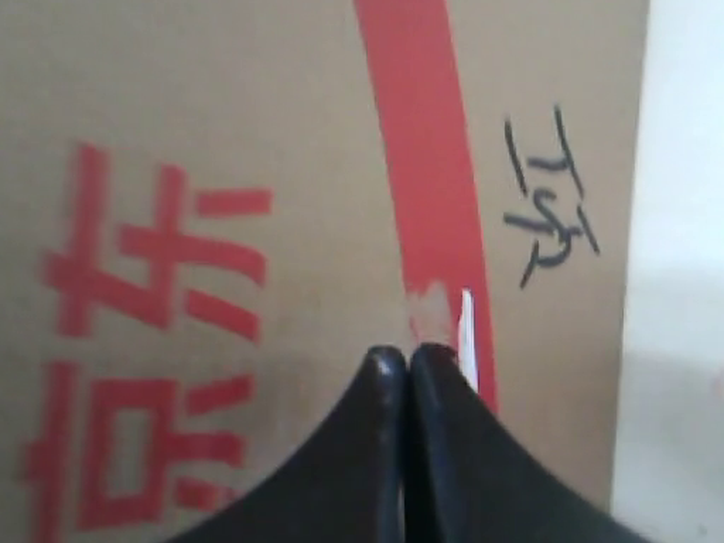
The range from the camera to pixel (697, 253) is 7.3 in.
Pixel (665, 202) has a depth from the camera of 7.7 in.
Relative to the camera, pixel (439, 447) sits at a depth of 3.3 in.
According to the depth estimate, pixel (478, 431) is 3.4 in from the camera.
